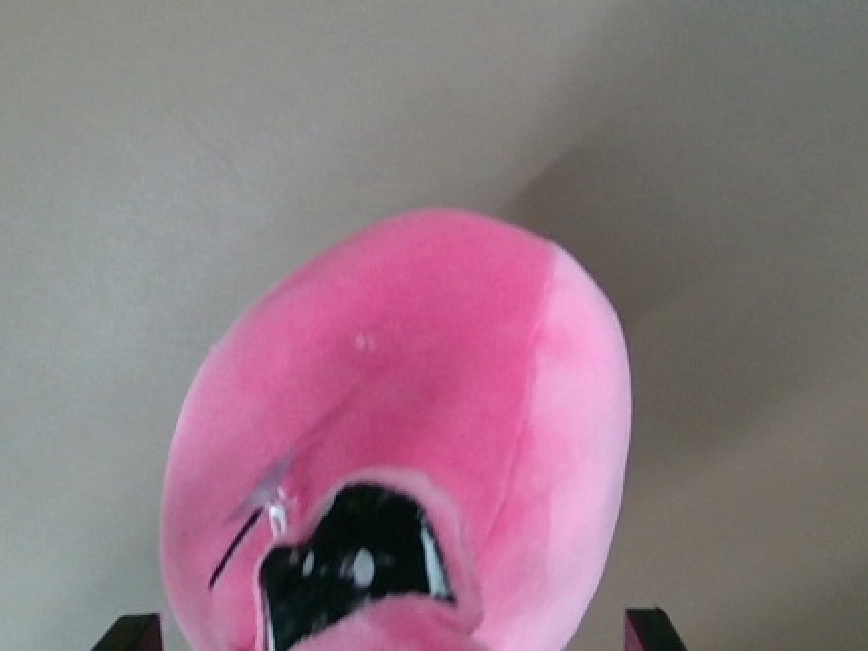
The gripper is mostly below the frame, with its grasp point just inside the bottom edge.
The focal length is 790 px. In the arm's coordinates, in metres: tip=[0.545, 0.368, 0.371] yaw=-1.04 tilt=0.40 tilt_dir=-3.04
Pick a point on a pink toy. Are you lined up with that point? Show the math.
Pink toy: pixel (395, 480)
Going straight down, the gripper lands at: (455, 414)
Offset right in the image ≈ -0.011 m
Offset up in the image ≈ -0.004 m
Image right, in the arm's axes = (cos(yaw), sin(yaw)) = (cos(-1.04), sin(-1.04)) = (0.506, -0.862)
Image up, in the arm's axes = (-sin(yaw), cos(yaw)) = (0.862, 0.506)
Move = offset right × image right + offset up × image up = -0.011 × (0.506, -0.862) + (-0.004) × (0.862, 0.506) = (-0.009, 0.007) m
New position = tip + move = (0.545, 0.368) + (-0.009, 0.007) = (0.536, 0.375) m
Length of the move = √((-0.009)² + 0.007²) = 0.011 m
Lined up (within 0.02 m)? 0.011 < 0.02, so yes
